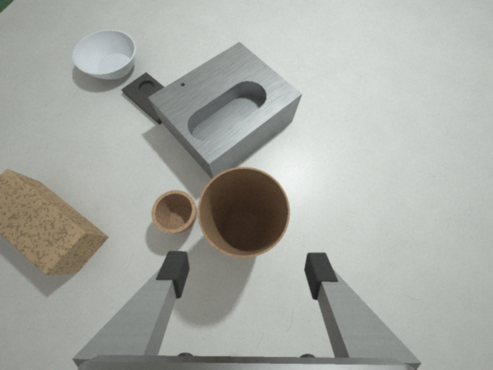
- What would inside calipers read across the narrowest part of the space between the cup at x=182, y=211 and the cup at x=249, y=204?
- 2.1cm
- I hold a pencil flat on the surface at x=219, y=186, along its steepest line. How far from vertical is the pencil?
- 2 deg
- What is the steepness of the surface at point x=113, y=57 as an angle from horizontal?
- 2 deg
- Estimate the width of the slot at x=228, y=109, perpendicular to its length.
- 4.4cm
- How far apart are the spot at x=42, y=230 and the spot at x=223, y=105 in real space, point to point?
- 23.6cm
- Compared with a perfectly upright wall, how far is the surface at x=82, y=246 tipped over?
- 0 deg
